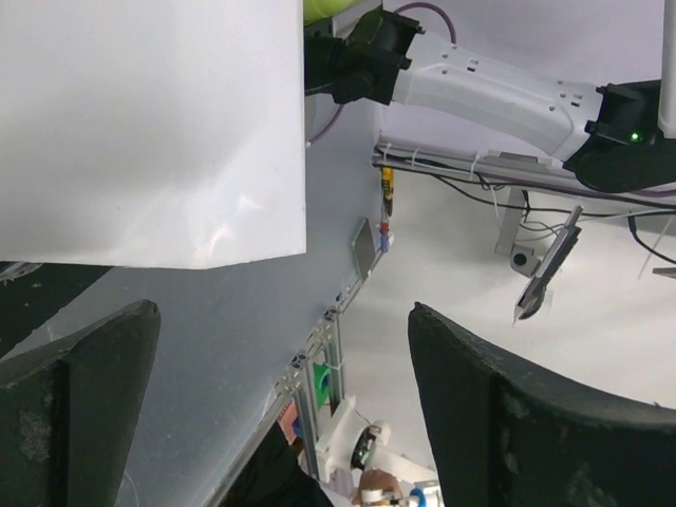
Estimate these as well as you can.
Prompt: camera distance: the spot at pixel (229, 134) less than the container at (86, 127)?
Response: no

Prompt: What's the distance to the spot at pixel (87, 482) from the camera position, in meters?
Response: 0.096 m

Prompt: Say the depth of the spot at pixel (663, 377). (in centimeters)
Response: 120.2 cm

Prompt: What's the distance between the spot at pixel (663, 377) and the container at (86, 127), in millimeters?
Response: 1427 mm

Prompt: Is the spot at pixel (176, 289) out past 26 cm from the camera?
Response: yes

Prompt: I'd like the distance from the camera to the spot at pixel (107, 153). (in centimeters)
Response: 15.9 cm

